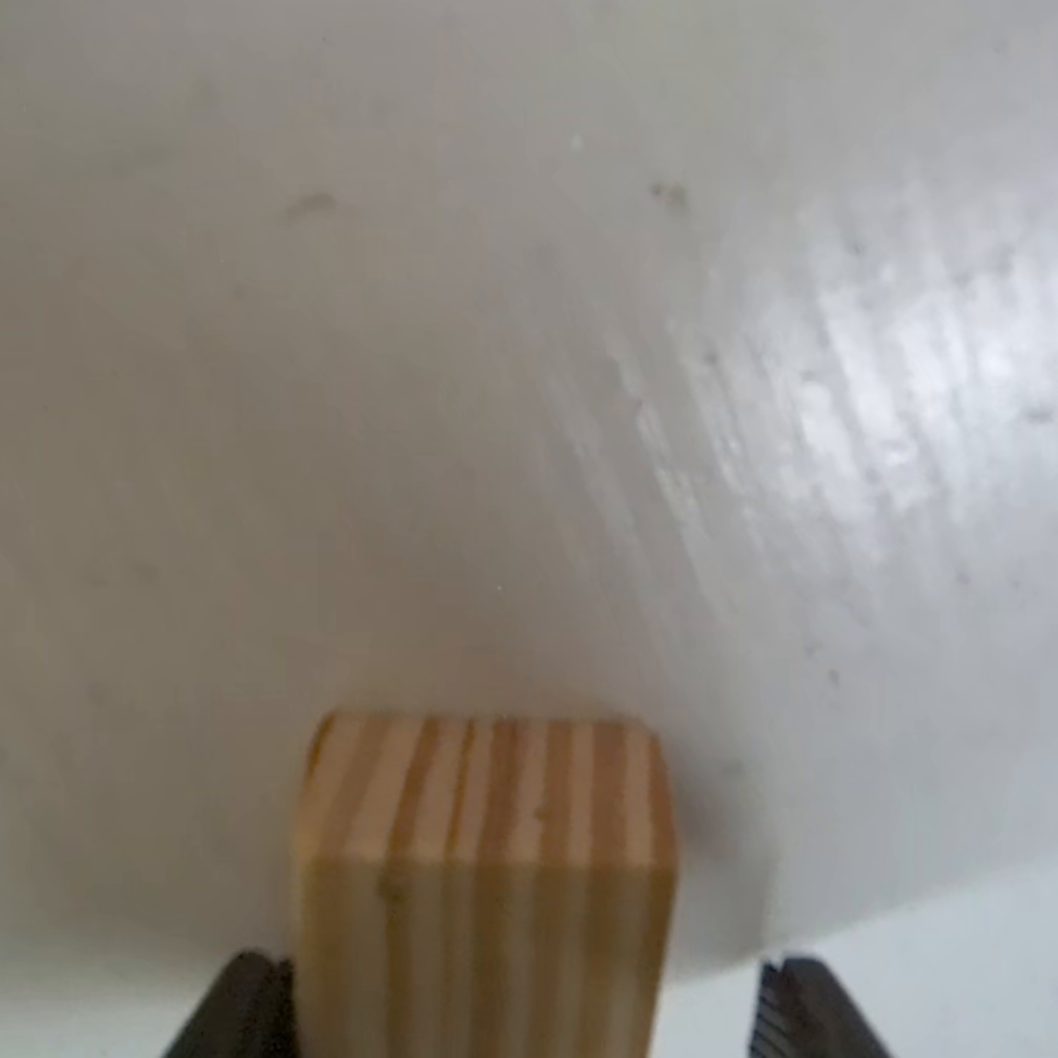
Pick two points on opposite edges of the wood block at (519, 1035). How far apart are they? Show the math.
Actual size ≈ 2.7 cm
Opposite edges: (299, 1035), (650, 1035)
Apparent size = 650 - 299 = 351 px
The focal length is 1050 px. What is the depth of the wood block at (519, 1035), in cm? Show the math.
Distance = focal length · actual size / apparent size = 1050 · 2.7 / 351 = 8.1 cm
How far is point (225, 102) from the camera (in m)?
0.07
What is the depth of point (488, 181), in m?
0.07
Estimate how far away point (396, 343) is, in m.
0.08
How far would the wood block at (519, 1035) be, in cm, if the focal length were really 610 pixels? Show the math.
Distance = focal length · actual size / apparent size = 610 · 2.7 / 351 = 4.7 cm
